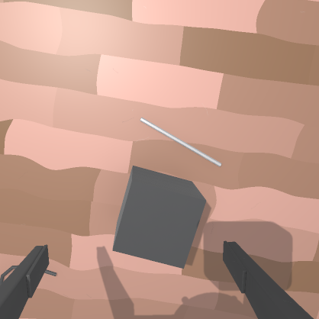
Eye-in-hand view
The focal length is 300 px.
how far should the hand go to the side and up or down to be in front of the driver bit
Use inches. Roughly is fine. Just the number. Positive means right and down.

[2, -2]

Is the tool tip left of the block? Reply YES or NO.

YES

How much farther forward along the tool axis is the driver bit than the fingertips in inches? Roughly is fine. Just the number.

4

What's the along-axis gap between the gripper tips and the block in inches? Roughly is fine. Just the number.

2

